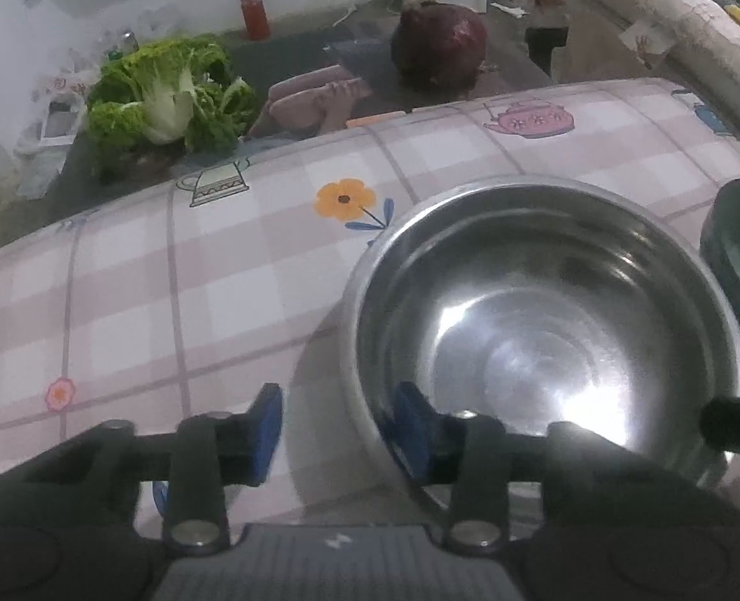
Seen from the camera, point 572,435 lies at a depth of 3.4 in.
Straight-line distance, point 67,177 to point 576,273: 18.8 in.
Along the camera's viewing axis, point 149,509 is 7.0 in out.
When point 98,222 and point 167,174 are compared by camera distance, the farther is point 167,174.
The distance between the lens and point 576,273 is 7.8 in.
Seen from the camera, point 495,5 lies at a depth of 61.3 in.
Point 67,177 sits 16.3 in from the camera.
